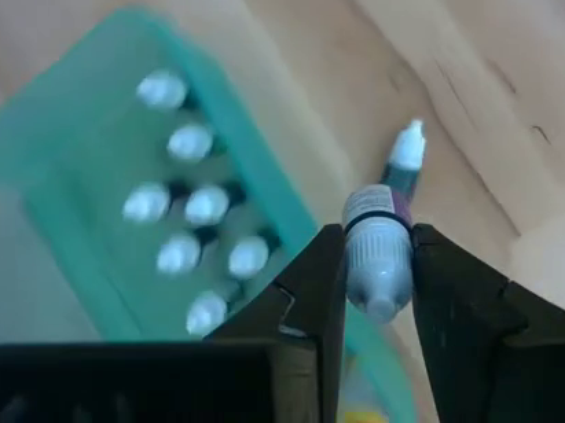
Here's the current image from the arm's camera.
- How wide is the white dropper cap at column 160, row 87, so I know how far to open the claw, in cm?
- 2.3 centimetres
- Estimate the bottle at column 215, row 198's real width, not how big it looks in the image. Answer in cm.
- 2.0 centimetres
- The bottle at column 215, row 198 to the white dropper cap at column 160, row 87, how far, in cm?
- 6.2 centimetres
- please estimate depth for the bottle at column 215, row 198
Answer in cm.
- 23.1 centimetres
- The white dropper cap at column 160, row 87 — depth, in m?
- 0.223 metres
